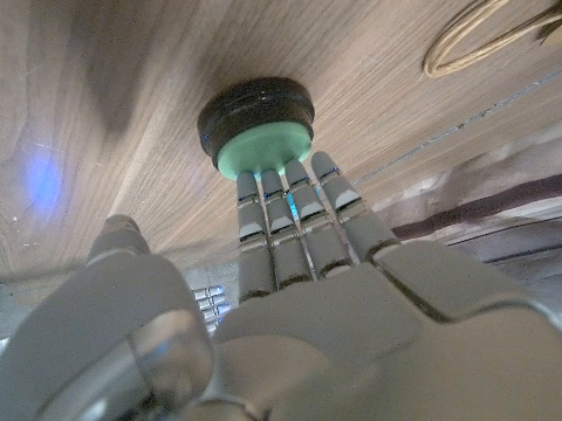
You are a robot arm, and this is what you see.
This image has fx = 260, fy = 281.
depth of pixel (233, 107)
Answer in a sentence. The camera is 15 cm from pixel (233, 107).
Looking at this photo, what's the depth of pixel (357, 176)? Answer in a sentence. Pixel (357, 176) sits about 43 cm away.
What distance is pixel (206, 191) from the camera at? Tell me briefly. Estimated at 30 cm.
Can you tell me which is farther away, pixel (24, 34) or pixel (543, 34)? Answer in a sentence. Pixel (543, 34) sits farther back.
I want to know how far the button at (258, 121) is from the camera. Tell me briefly. Estimated at 15 cm.
Measure the button at (258, 121) to pixel (357, 176), straight line. Answer in a sentence. It comes to 31 cm.
How far does the camera sit from pixel (201, 191)? Tell me briefly. Looks like 30 cm.
